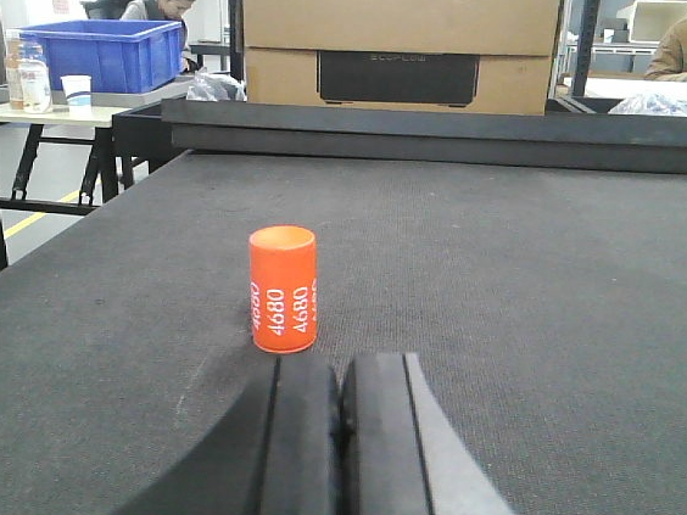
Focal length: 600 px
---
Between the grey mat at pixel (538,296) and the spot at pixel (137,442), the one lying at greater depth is the grey mat at pixel (538,296).
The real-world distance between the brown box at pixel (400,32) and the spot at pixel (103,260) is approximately 552 mm.
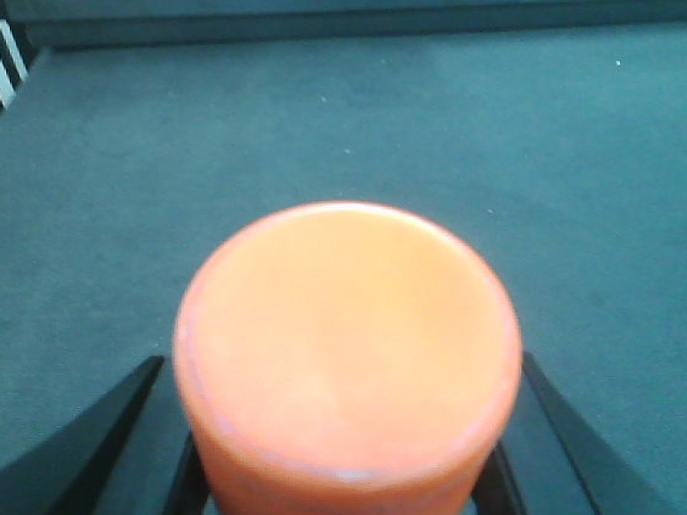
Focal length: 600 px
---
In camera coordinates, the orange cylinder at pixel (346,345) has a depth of 84 mm.
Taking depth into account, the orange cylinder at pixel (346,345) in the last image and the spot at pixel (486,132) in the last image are 643 mm apart.
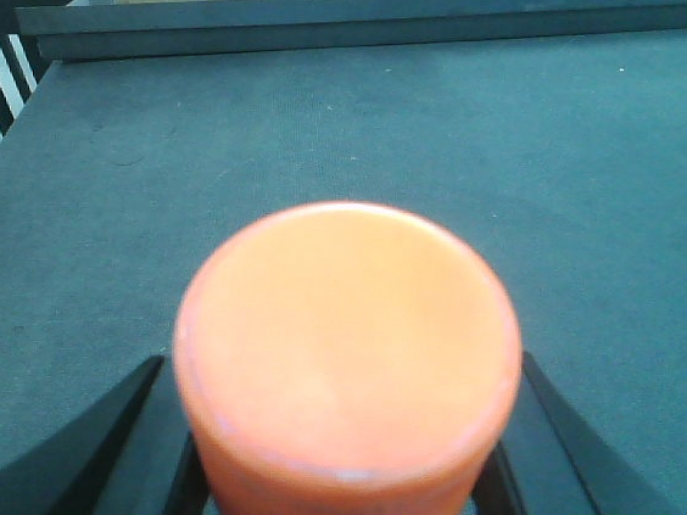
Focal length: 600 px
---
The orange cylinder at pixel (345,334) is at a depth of 84 mm.
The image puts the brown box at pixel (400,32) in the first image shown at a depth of 880 mm.
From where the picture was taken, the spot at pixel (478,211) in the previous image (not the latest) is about 585 mm away.
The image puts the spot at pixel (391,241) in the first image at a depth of 621 mm.
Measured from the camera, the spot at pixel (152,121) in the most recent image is 722 mm away.
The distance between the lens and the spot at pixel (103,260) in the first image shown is 571 mm.
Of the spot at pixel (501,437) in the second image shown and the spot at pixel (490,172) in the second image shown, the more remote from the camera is the spot at pixel (490,172) in the second image shown.
